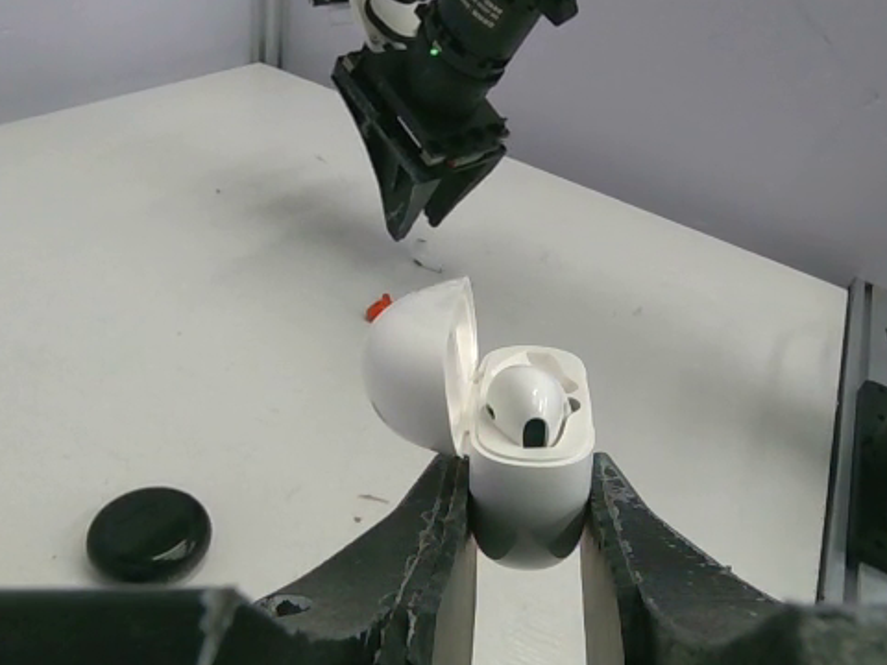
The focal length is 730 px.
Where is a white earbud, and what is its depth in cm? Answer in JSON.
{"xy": [527, 407], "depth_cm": 11.3}
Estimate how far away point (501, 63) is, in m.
0.446
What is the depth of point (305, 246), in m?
0.549
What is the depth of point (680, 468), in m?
0.450
